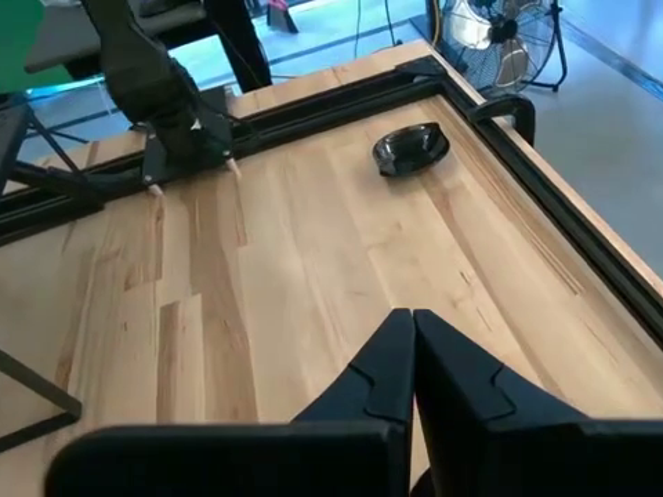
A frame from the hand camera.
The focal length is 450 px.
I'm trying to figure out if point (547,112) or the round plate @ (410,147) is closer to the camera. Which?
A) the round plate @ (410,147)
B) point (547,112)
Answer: A
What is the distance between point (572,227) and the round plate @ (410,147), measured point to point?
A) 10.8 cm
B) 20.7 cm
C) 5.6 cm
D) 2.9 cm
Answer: B
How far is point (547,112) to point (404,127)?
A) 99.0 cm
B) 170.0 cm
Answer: B
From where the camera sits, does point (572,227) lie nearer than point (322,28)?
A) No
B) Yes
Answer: B
